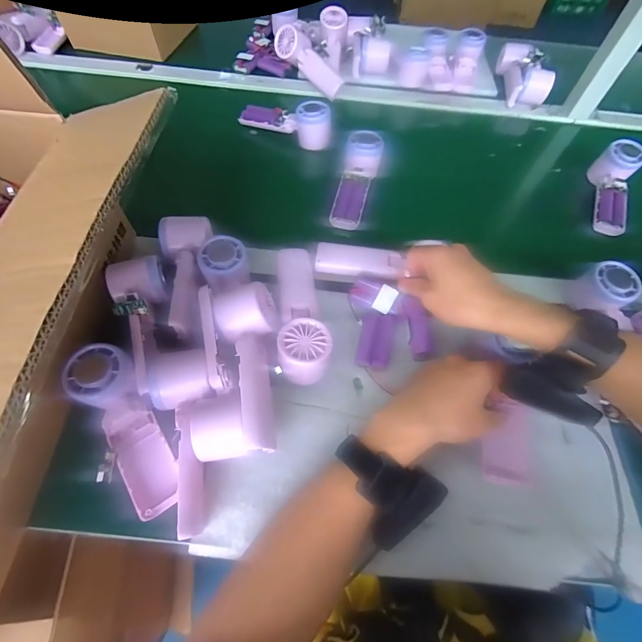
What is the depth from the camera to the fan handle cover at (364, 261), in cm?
41.2
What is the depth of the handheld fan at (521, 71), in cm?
67.1
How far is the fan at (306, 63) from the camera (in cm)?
65.3
